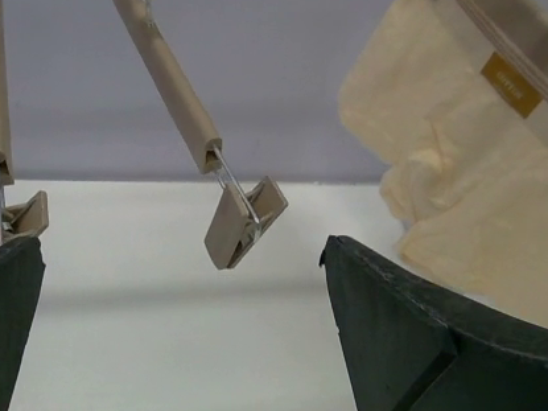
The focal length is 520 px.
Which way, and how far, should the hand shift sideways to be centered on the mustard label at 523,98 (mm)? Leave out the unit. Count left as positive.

-258

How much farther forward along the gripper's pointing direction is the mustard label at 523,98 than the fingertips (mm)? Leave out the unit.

225

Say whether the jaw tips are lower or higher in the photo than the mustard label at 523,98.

lower

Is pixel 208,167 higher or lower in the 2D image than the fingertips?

higher

